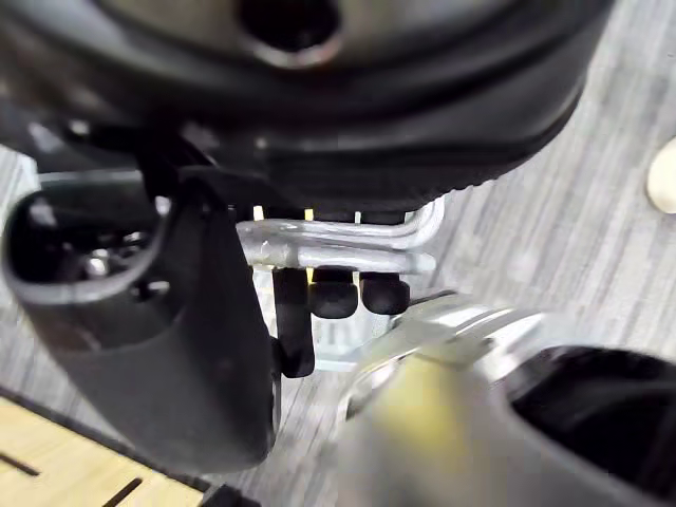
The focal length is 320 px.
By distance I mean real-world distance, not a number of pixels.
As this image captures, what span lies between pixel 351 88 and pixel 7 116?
50mm

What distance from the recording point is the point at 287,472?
2.295 ft

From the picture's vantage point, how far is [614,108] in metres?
0.657

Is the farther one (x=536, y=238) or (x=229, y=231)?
(x=536, y=238)

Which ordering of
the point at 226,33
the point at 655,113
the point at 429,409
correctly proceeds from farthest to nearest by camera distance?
1. the point at 655,113
2. the point at 429,409
3. the point at 226,33

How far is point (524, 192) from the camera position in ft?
2.184

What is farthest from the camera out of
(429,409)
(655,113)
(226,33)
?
(655,113)

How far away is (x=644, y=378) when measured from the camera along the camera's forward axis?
0.065 meters

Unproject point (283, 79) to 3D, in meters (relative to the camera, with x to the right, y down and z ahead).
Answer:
(-0.008, -0.025, 0.045)

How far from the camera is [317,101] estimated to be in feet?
0.156

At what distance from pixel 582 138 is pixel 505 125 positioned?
0.797 meters

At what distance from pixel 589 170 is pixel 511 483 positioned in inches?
31.44

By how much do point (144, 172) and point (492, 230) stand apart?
71.1 centimetres

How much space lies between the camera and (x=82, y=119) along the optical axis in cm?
4.6

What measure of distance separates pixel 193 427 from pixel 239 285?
1.29 inches

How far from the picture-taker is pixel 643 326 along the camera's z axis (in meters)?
0.649

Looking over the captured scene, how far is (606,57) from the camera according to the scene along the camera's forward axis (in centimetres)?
65.9

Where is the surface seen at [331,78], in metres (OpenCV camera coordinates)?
(-0.002, -0.026, 0.046)

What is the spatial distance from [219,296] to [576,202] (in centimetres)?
79.3

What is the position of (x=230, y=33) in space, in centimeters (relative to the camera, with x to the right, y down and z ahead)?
(-1.4, -2.8, 4.0)

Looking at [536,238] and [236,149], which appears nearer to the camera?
[236,149]

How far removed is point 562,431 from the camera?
0.064 metres
